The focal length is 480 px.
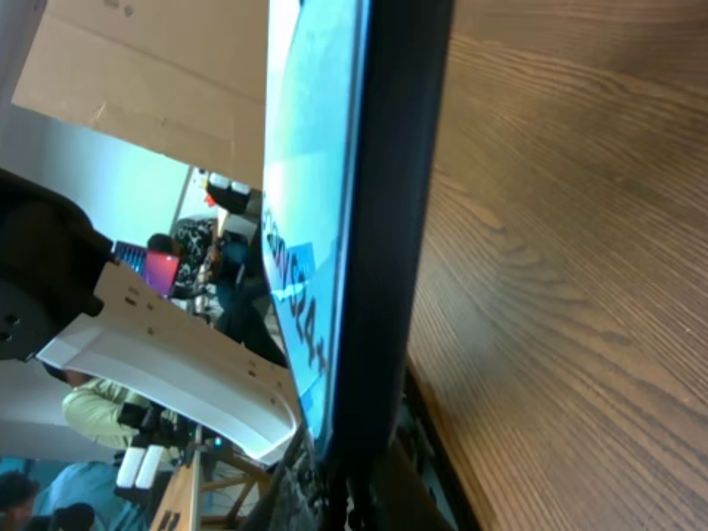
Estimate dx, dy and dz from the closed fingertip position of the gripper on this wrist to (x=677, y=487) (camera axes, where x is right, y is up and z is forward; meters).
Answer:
(0.185, -0.093, 0.175)

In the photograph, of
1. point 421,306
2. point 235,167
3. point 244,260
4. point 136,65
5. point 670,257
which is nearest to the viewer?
point 670,257

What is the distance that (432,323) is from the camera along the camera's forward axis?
536 mm

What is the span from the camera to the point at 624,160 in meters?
0.36

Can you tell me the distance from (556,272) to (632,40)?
20.1 cm

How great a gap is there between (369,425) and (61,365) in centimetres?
29.7

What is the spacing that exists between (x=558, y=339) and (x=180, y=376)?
28.3 centimetres

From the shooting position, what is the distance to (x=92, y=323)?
285 millimetres

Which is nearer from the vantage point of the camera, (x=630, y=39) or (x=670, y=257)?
(x=670, y=257)

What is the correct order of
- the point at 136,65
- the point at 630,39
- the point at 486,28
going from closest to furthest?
the point at 630,39
the point at 486,28
the point at 136,65

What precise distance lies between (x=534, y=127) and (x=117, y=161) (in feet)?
9.79

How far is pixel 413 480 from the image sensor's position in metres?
0.07

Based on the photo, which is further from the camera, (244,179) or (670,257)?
(244,179)

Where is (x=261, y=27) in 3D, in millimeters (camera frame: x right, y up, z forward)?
(-143, 370, 739)

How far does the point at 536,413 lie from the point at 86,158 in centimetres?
315.0

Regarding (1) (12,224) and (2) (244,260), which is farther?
(2) (244,260)

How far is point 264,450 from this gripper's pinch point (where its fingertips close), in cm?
31.7

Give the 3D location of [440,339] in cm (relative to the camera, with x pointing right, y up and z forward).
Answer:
(9.3, -8.0, 51.6)

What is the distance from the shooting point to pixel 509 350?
419 mm

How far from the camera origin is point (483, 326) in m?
0.46

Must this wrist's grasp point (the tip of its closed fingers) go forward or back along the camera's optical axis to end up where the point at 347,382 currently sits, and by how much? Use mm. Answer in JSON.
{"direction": "back", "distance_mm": 39}

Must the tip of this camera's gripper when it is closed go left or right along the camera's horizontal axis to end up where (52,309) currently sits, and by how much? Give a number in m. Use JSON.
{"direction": "left", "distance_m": 0.167}

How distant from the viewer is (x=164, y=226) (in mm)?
3089

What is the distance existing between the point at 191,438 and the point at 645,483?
5.021 feet

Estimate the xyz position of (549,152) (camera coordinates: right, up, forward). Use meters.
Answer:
(0.182, 0.105, 0.442)

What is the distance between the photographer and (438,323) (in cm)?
52.7

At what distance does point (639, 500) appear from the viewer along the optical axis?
287mm
